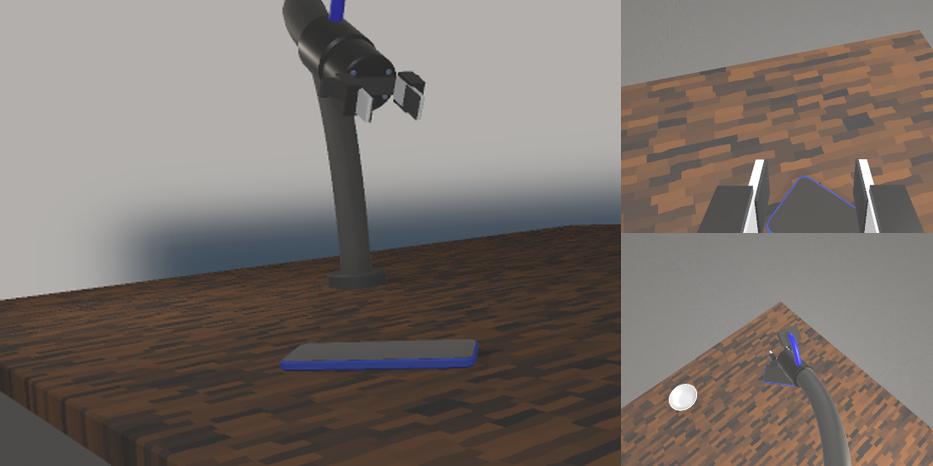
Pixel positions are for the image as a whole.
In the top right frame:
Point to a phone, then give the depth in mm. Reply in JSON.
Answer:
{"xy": [813, 214], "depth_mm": 322}

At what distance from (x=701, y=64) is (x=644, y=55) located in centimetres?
29.4

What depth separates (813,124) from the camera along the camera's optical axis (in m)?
0.392

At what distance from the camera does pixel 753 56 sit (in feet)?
4.810

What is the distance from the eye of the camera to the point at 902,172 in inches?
13.45

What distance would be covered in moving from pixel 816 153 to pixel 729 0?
1565 mm

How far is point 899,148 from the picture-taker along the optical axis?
0.359 meters

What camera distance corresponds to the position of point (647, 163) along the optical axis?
1.279 ft

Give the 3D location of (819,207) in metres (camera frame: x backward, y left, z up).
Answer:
(-0.325, -0.048, -0.103)

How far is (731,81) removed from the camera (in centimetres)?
44.9

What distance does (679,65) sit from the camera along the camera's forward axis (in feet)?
4.855

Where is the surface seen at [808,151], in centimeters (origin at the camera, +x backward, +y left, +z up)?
(-37.2, -4.2, -4.5)

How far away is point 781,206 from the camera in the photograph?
1.087ft

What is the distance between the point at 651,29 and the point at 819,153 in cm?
154.2
